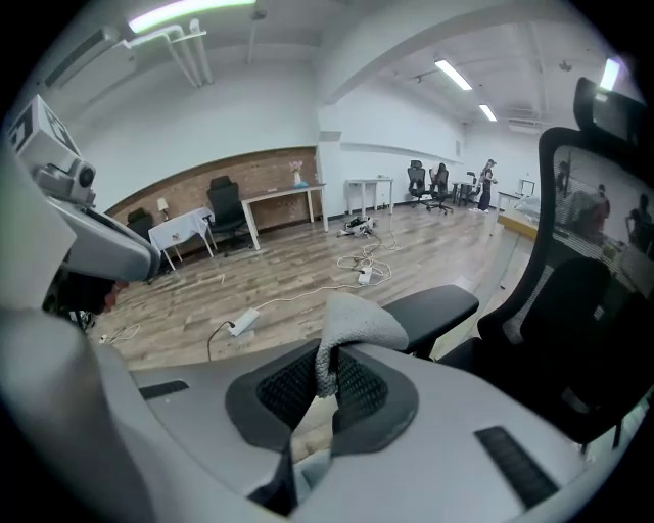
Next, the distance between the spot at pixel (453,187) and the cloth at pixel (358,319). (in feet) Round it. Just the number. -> 19
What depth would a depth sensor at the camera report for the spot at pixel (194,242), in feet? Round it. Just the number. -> 7
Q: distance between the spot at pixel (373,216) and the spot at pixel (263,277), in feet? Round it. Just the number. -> 8
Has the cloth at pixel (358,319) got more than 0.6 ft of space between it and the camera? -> nope
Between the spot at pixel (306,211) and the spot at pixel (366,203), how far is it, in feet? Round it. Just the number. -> 5
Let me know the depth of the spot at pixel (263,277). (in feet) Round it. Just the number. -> 5
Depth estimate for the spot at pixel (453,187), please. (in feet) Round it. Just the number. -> 12
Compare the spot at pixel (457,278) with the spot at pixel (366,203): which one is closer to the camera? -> spot at pixel (457,278)
